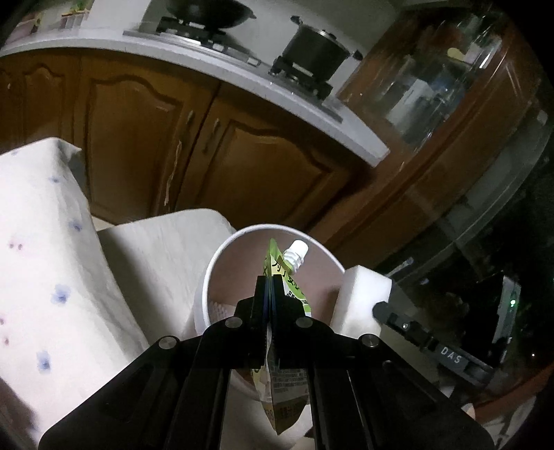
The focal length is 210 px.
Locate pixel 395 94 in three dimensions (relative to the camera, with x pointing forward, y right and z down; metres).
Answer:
(0.608, 0.502, -0.521)

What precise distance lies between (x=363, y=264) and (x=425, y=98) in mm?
667

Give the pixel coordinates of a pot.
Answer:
[315,52]

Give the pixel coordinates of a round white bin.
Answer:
(222, 258)

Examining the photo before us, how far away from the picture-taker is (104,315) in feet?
0.426

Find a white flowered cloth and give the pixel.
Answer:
(45,242)

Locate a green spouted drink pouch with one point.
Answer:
(291, 294)

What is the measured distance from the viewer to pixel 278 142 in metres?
0.540

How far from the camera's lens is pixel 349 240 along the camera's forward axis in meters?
0.642

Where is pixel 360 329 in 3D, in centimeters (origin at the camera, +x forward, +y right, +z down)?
(17.6, 9.0, 9.9)

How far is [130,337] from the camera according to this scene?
5.48 inches

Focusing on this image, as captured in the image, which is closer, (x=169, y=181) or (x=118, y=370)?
(x=118, y=370)

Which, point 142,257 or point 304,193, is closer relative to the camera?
point 142,257

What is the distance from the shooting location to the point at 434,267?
804 mm

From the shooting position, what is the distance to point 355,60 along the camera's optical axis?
2.434 feet

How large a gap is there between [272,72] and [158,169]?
476 mm

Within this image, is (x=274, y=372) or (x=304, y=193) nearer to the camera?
(x=274, y=372)

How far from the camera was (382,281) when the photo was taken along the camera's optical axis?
0.192 meters

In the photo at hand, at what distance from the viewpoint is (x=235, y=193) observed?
67.0 centimetres

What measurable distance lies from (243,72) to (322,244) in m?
0.587

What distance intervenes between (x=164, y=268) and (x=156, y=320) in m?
0.110
